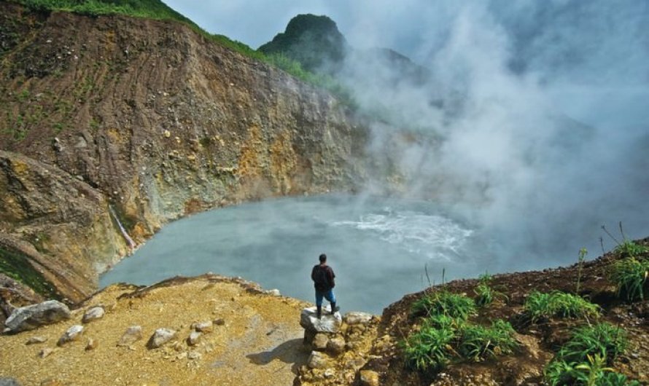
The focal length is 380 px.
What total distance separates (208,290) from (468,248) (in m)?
16.2

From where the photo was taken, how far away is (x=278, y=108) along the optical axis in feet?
110

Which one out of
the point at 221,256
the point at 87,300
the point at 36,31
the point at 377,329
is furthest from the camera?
the point at 36,31

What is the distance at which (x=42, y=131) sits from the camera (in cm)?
2053

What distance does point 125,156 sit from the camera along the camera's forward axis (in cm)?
2202

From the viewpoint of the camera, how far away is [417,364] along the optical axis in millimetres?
5375

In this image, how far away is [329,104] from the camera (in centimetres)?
3734

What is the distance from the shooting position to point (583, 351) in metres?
4.56

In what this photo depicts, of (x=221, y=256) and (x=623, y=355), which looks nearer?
(x=623, y=355)

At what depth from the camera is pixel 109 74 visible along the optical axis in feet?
85.3

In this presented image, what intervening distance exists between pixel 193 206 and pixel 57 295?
13416 mm

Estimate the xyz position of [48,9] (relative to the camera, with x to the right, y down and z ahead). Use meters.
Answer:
(-20.49, -13.61, 28.30)

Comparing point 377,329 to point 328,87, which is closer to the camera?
point 377,329

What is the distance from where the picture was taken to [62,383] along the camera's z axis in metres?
7.12

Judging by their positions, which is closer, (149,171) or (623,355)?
(623,355)

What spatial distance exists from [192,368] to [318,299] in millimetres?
2880

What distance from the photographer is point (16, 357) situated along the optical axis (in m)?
7.98

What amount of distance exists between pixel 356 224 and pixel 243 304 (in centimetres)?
1578

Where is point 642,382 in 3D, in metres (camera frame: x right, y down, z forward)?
(3.39, 2.03, 4.07)

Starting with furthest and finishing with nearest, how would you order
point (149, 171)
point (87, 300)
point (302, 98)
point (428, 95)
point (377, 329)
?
point (428, 95)
point (302, 98)
point (149, 171)
point (87, 300)
point (377, 329)

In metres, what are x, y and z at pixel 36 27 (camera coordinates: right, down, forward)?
(-20.89, -12.02, 27.61)

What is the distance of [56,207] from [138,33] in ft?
60.7

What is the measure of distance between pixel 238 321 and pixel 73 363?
3474 mm
